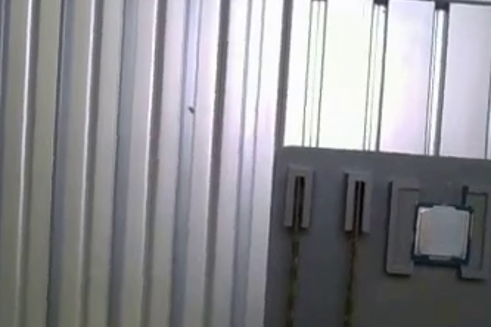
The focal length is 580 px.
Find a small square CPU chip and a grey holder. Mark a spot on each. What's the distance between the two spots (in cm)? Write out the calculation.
Small square CPU chip: pixel (443, 233), depth ≈ 35.8 cm
Grey holder: pixel (435, 184), depth ≈ 36.5 cm
Difference in the image plane ≈ 3.0 cm
Depth difference = 36.5 - 35.8 = 0.7 cm
Straight-line distance = sqrt(difference in the image plane^2 + depth difference^2) = sqrt(3.0^2 + 0.7^2) = 3.1 cm
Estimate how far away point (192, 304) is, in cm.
37.5
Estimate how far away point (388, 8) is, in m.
0.369
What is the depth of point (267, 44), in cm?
36.8
